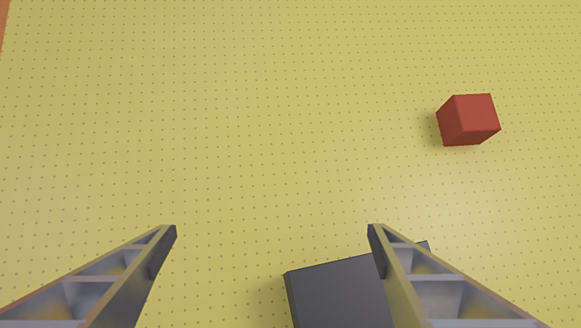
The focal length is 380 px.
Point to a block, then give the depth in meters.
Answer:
[468,119], 0.302 meters

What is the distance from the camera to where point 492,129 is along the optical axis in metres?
0.301

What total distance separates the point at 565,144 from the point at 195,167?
330 mm

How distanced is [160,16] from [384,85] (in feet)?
0.708

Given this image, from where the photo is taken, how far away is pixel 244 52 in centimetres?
34.4

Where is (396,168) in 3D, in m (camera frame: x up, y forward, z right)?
(-0.004, 0.319, 0.089)

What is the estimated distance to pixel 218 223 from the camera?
0.290 metres

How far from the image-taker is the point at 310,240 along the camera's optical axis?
0.292m

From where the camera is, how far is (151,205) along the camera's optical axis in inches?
11.42

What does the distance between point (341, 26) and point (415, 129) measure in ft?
0.402

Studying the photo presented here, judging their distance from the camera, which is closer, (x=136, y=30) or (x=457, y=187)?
(x=457, y=187)

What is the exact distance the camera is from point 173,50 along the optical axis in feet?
1.109

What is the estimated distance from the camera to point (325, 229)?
29.6 cm

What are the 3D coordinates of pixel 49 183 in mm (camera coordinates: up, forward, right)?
(-15, 289, -184)

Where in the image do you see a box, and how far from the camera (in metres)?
[340,299], 0.241 metres

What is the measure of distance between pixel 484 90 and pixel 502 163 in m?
0.073

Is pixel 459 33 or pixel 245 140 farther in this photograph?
pixel 459 33

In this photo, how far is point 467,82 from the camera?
0.355 metres

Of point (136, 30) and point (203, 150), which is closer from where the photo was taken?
point (203, 150)
